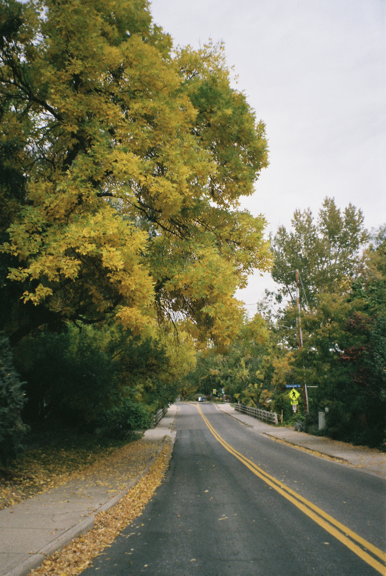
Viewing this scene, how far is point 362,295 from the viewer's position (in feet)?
58.8

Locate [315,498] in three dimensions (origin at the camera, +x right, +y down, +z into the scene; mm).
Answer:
(2318, 3973, 7340)

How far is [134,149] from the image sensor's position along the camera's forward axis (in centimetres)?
916

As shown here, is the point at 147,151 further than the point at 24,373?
No

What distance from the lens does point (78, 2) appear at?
8742 millimetres

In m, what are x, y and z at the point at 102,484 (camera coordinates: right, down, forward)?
(-2.13, 4.60, 9.13)

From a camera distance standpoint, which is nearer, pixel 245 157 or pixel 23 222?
pixel 23 222

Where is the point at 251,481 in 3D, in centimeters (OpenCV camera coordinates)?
(140, 464, 934)

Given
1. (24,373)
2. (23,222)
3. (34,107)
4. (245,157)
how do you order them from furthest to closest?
1. (24,373)
2. (245,157)
3. (34,107)
4. (23,222)

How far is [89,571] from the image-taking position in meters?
4.36

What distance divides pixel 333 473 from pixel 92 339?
10.1 meters

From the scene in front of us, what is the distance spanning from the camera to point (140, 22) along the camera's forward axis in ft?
33.7

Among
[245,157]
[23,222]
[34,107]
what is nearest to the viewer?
[23,222]

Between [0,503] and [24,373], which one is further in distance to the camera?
[24,373]

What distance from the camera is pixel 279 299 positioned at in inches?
1606

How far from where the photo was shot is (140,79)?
9305 mm

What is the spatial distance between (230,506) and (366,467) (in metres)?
6.19

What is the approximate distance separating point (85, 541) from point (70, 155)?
8.68 m

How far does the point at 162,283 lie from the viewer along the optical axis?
980 cm

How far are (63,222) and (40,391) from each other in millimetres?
9558

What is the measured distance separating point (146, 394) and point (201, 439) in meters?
4.57

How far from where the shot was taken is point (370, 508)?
261 inches

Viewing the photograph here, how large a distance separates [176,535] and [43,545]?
1.81 m
